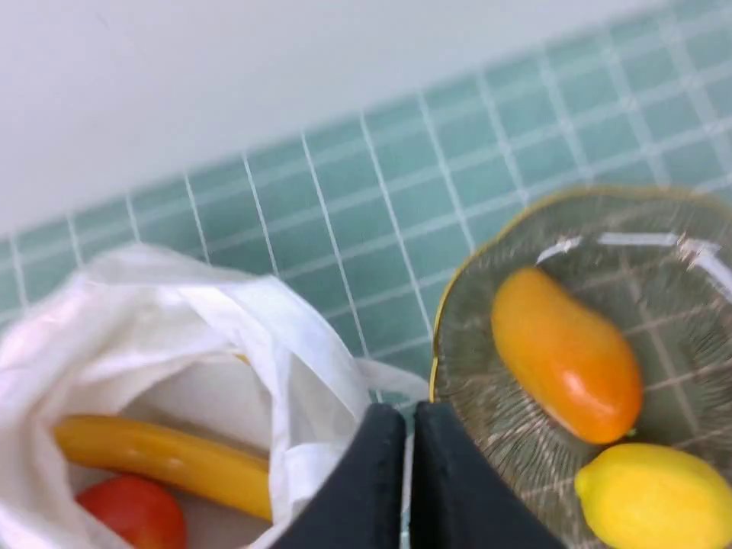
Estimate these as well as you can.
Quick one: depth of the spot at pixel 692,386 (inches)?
I'd estimate 17.5 in.
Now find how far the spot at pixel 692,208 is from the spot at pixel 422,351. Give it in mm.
It's about 202 mm.
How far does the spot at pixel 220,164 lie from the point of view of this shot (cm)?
It's 54.2 cm away.
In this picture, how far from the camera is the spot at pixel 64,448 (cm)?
Approximately 42.0 cm.
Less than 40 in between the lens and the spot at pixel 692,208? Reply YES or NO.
YES.
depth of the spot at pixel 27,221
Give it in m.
That's 0.543 m.
